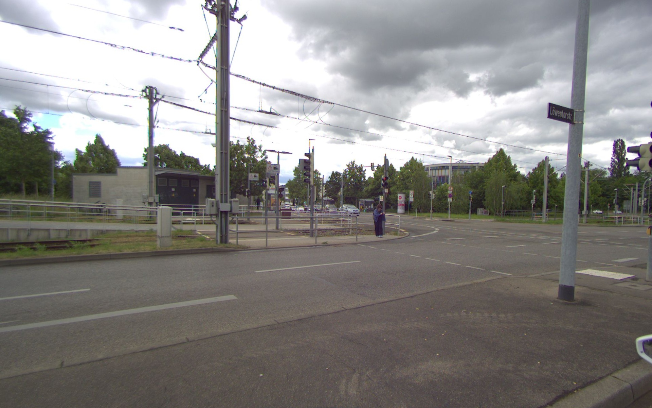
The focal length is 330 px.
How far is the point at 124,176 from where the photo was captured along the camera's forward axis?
27.3 m

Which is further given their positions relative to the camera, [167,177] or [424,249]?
[167,177]

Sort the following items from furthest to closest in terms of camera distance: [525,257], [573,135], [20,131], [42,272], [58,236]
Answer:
[20,131]
[58,236]
[525,257]
[42,272]
[573,135]

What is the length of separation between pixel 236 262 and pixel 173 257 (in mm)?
1843

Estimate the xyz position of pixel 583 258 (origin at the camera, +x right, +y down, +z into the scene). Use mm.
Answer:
(7517, 1464, 9837)

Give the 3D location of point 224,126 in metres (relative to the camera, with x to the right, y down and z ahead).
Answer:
(-3.49, -2.57, 11.25)

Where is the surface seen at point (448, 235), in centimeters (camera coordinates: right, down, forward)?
(582, 137, 1630)

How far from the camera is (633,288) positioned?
20.3 feet

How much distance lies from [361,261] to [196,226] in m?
11.0

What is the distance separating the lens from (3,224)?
12556mm

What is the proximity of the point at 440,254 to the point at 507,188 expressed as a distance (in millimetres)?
51504

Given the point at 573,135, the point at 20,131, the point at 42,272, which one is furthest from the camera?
the point at 20,131

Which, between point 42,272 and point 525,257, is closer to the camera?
point 42,272

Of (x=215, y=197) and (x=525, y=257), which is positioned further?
(x=215, y=197)

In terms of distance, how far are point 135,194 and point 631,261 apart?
98.3ft

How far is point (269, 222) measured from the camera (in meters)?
21.5

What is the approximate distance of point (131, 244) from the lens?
32.4 feet

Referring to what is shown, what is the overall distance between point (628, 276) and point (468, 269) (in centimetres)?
323

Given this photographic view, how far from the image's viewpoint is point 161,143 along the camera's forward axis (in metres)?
51.1

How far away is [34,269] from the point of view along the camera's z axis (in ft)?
23.1

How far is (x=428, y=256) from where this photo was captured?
9570 millimetres

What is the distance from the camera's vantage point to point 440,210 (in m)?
57.9

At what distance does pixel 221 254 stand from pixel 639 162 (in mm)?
10034
